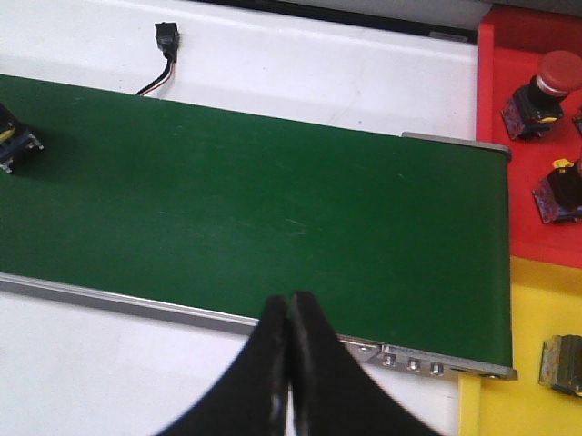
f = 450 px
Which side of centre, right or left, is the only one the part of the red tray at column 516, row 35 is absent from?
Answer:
Left
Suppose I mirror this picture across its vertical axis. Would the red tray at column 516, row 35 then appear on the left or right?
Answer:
Left
